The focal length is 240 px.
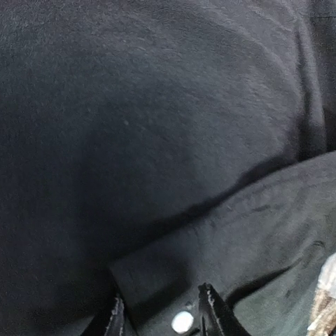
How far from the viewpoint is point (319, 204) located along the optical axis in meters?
0.158

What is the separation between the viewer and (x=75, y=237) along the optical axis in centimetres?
8.1

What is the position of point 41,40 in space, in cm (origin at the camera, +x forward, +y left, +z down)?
(7.1, 4.6, -4.7)

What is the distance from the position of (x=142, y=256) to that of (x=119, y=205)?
2.4cm

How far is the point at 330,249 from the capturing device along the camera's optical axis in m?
0.187

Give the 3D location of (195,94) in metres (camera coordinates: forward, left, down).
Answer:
(0.105, -0.013, -0.033)

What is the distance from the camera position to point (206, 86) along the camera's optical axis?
4.26 inches

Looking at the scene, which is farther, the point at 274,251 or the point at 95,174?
the point at 274,251

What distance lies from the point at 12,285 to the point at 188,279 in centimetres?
7.9

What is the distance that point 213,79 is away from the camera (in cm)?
11.0

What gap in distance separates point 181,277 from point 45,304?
6.3cm

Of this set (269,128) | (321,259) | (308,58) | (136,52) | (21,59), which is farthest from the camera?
(321,259)

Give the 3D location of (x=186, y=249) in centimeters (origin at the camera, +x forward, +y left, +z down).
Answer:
(10.7, -0.9, 3.8)

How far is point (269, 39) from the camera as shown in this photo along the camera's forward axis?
0.434 ft

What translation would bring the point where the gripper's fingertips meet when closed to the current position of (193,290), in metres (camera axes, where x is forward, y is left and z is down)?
(0.019, -0.015, 0.007)

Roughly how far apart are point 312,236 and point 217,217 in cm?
10.7

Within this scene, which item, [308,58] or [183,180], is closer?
[183,180]

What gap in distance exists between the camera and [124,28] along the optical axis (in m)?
0.086

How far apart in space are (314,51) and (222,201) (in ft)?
0.523

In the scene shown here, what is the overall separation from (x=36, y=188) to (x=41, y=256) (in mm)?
25

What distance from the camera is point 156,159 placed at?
0.097m

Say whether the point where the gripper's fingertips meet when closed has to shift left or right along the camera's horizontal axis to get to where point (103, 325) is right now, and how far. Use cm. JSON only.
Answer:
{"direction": "left", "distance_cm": 1.8}

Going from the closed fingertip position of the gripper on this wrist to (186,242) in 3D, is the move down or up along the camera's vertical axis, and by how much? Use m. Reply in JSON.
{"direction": "up", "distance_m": 0.020}

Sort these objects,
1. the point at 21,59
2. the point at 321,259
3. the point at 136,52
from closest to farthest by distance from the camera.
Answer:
the point at 21,59
the point at 136,52
the point at 321,259

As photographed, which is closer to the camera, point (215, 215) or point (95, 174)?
point (95, 174)

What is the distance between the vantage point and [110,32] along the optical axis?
8.3cm

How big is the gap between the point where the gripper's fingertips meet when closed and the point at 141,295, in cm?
1.1
